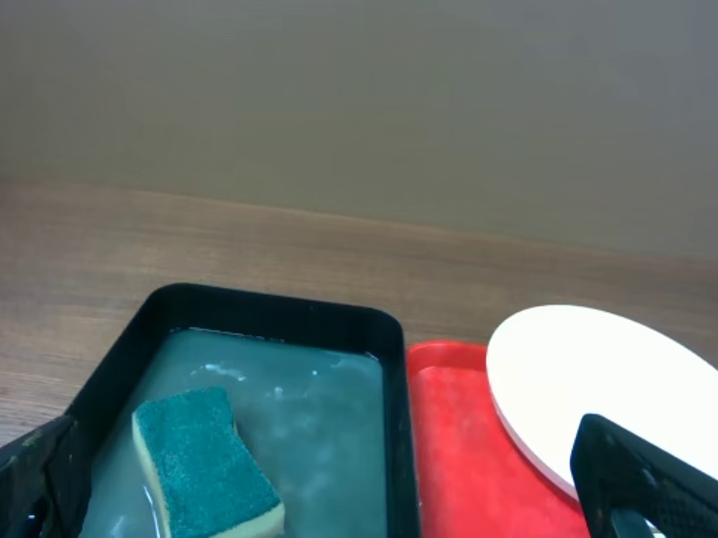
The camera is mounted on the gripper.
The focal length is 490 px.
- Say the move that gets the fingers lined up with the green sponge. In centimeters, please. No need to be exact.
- 6 cm left, then 13 cm down.
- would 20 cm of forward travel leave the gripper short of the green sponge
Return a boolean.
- False
